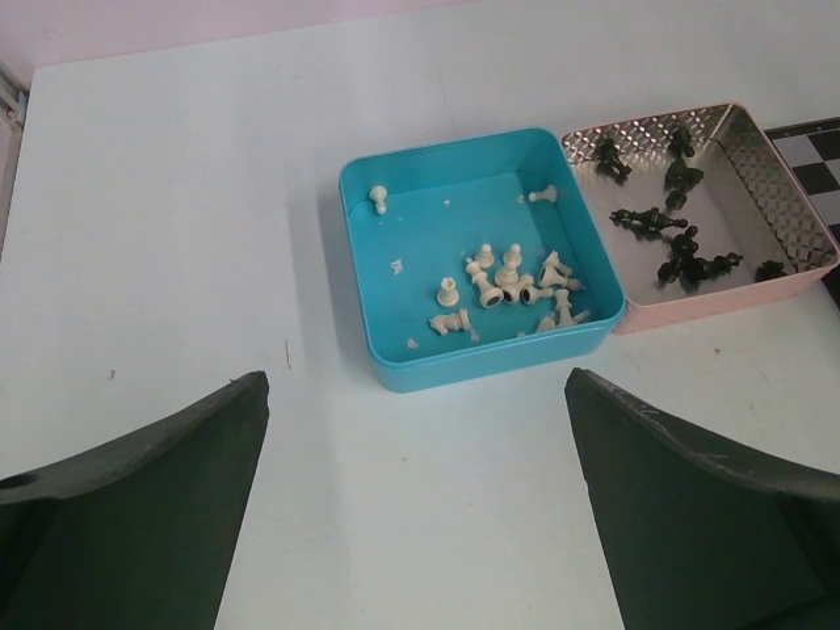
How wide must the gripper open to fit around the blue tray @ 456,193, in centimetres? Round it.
roughly 19 cm

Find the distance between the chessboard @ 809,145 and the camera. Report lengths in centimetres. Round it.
roughly 46 cm

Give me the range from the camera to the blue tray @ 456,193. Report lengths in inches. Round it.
roughly 18 in

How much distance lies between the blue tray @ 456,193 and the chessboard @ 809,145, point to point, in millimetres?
roughly 324 mm

